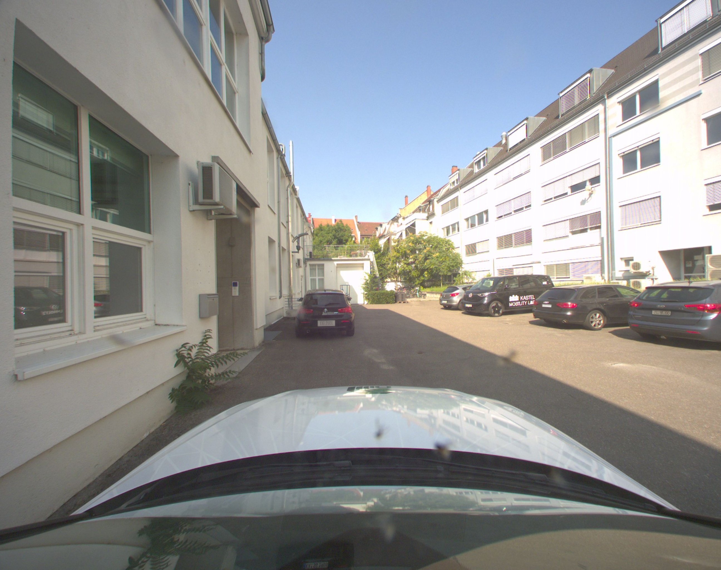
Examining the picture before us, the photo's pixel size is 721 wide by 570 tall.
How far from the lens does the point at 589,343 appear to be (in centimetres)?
657

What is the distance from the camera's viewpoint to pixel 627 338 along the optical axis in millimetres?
7025

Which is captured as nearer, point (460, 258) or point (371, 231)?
point (460, 258)

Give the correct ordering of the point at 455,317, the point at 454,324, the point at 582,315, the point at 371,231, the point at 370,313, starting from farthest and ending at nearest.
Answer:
the point at 371,231
the point at 370,313
the point at 455,317
the point at 454,324
the point at 582,315

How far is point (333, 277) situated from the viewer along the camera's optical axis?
23.6 m

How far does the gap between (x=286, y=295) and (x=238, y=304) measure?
7.73 metres

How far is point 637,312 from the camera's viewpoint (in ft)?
22.0

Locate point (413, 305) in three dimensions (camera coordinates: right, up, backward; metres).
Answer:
(3.66, -1.66, -20.53)

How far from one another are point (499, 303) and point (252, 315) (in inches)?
419

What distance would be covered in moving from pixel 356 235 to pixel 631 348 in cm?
6445

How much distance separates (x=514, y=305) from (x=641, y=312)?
5956mm

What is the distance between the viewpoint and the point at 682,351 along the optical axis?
223 inches

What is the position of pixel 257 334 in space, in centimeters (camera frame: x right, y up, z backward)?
(-269, -126, -672)

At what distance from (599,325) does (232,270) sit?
10.8 m

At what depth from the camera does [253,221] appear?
6.63m

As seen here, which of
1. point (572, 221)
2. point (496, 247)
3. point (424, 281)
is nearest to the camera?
point (572, 221)

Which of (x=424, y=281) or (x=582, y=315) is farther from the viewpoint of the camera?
(x=424, y=281)

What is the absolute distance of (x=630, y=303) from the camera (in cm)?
684

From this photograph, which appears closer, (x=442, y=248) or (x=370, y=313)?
(x=370, y=313)

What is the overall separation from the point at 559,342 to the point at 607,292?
4.12 metres

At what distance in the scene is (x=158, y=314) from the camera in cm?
337

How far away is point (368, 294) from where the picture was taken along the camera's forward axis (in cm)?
2305

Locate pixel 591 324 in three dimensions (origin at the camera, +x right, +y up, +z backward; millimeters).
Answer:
(6951, -1236, -8303)
